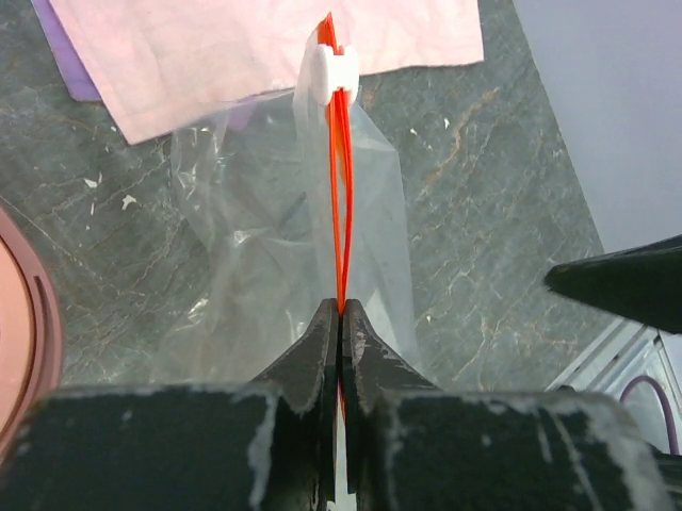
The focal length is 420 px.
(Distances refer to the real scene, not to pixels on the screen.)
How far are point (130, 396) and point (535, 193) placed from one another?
20.79 inches

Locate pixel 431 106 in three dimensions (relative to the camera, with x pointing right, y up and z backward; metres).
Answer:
(0.086, 0.153, -0.429)

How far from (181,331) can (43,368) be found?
0.179m

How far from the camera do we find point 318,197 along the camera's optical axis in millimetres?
359

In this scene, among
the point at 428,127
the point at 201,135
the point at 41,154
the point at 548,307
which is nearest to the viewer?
the point at 41,154

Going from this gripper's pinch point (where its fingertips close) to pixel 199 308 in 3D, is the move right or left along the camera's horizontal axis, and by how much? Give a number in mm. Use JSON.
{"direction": "left", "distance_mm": 106}

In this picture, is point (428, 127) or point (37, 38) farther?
point (428, 127)

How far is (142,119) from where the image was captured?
293mm

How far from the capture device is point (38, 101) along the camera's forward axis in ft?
0.884

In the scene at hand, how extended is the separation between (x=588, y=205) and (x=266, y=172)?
0.457 m

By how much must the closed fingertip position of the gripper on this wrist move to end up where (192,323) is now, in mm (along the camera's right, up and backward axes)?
(-110, -30, -152)

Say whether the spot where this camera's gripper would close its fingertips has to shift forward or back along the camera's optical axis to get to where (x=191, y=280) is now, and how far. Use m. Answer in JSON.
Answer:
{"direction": "forward", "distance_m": 0.155}

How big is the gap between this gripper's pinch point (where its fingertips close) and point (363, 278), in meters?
0.224

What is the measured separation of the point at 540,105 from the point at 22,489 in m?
0.590

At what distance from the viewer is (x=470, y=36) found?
451 mm

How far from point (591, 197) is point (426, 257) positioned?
0.306 metres

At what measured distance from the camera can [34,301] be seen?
123mm

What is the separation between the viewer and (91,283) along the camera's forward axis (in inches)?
10.78

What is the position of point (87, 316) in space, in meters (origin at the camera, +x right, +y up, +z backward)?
(-0.171, -0.041, -0.271)

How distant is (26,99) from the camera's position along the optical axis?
0.873 feet

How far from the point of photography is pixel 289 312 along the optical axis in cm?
33.7

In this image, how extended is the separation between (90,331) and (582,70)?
59.3 centimetres

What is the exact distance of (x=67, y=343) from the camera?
26.5cm

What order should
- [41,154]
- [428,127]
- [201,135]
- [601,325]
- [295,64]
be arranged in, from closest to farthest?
[41,154] → [201,135] → [295,64] → [428,127] → [601,325]

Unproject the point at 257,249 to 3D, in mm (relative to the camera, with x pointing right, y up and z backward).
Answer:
(-71, 4, -329)

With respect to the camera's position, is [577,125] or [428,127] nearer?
[428,127]

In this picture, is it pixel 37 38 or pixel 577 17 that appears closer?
pixel 37 38
